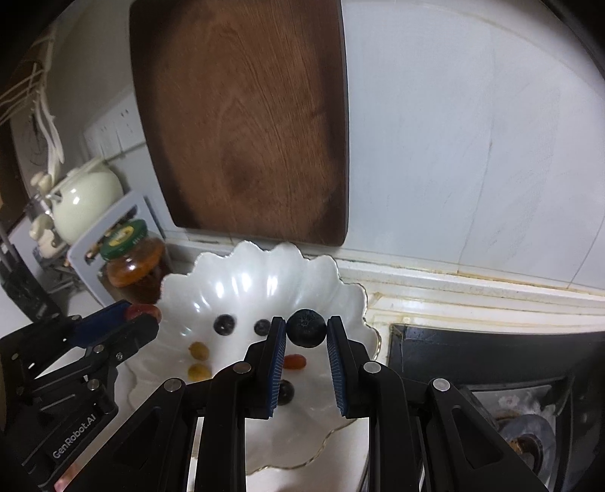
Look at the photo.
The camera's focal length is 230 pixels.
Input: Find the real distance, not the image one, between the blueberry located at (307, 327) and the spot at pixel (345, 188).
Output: Approximately 14.4 cm.
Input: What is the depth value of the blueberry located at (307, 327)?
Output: Approximately 11.8 cm.
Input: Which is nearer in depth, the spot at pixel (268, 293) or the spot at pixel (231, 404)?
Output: The spot at pixel (231, 404).
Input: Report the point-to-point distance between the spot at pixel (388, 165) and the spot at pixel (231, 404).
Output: Approximately 23.3 cm.
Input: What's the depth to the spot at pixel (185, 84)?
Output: Approximately 17.2 cm.
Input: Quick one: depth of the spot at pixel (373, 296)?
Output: Approximately 31.1 cm.
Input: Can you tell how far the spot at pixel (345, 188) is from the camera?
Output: Approximately 21.2 cm.
